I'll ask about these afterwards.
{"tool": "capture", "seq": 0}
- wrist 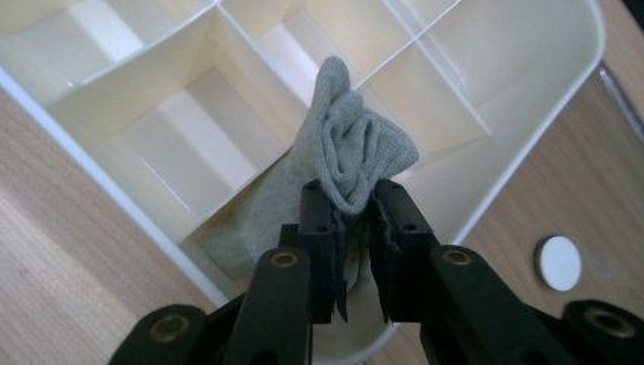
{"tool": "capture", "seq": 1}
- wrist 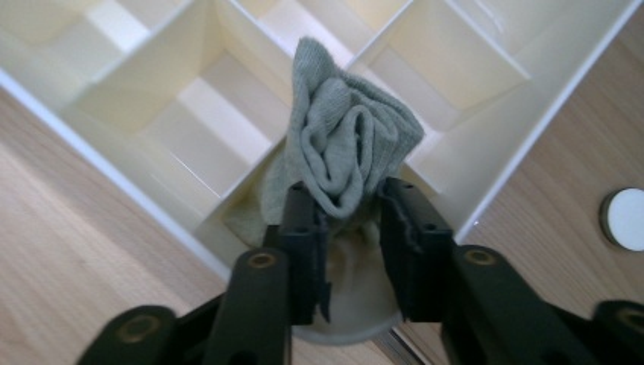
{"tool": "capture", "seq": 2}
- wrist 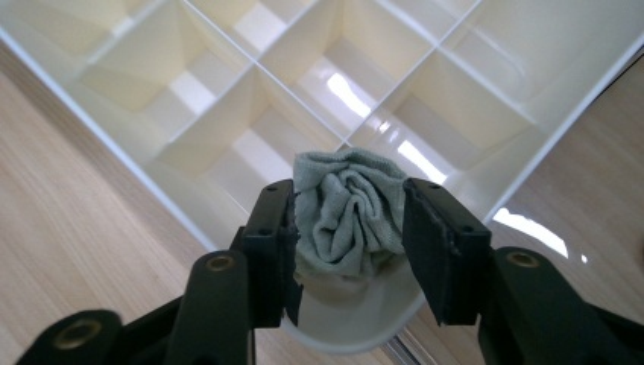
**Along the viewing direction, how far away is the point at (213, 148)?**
around 18.0 cm

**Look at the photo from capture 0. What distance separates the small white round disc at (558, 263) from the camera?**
around 21.3 cm

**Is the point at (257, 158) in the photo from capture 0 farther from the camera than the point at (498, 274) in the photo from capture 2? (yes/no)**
yes

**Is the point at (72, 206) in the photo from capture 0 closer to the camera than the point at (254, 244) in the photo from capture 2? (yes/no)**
no

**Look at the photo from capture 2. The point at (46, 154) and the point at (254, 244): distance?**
around 20.4 cm

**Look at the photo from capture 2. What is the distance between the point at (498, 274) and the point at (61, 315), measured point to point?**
around 22.3 cm

